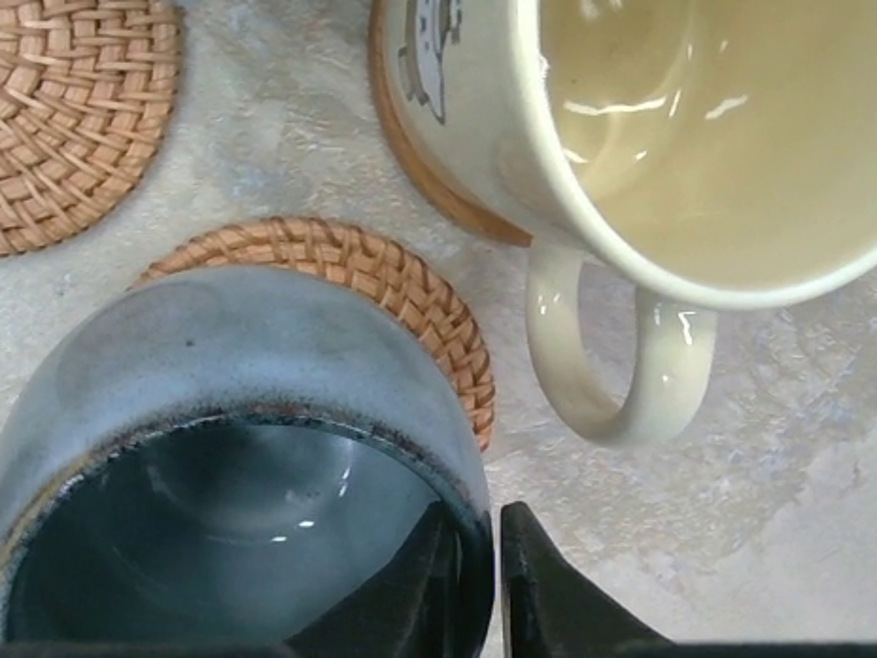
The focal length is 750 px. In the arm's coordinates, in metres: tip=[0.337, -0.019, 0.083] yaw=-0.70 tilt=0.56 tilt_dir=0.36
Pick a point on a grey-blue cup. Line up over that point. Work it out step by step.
Grey-blue cup: at (227, 450)
Spot straight below the gripper: (479, 515)
Gap right in the picture: about -0.050 m
Gap up in the picture: about -0.003 m
Picture right, in the arm's axes = (cos(yaw), sin(yaw)) = (cos(-0.70), sin(-0.70)) = (0.765, -0.644)
Picture up, in the arm's axes = (-sin(yaw), cos(yaw)) = (0.644, 0.765)
Move = gap right * picture right + gap up * picture up = -0.050 * (0.765, -0.644) + (-0.003) * (0.644, 0.765) = (-0.040, 0.030) m
New position = tip + move = (0.337, -0.019) + (-0.040, 0.030) = (0.297, 0.011) m
Length of the move = sqrt((-0.040)^2 + 0.030^2) = 0.050 m
Lined up to begin with (within 0.02 m)? 0.050 >= 0.02, so no
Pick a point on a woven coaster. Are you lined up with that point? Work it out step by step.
Woven coaster: at (21, 87)
Spot straight below the gripper: (479, 515)
Gap right in the picture: about -0.080 m
Gap up in the picture: about 0.081 m
Picture right, in the arm's axes = (cos(yaw), sin(yaw)) = (cos(-0.70), sin(-0.70)) = (0.765, -0.644)
Picture up, in the arm's axes = (-sin(yaw), cos(yaw)) = (0.644, 0.765)
Move = gap right * picture right + gap up * picture up = -0.080 * (0.765, -0.644) + 0.081 * (0.644, 0.765) = (-0.009, 0.113) m
New position = tip + move = (0.337, -0.019) + (-0.009, 0.113) = (0.328, 0.094) m
Length of the move = sqrt((-0.009)^2 + 0.113^2) = 0.113 m
Lined up (within 0.02 m)? 0.113 >= 0.02, so no
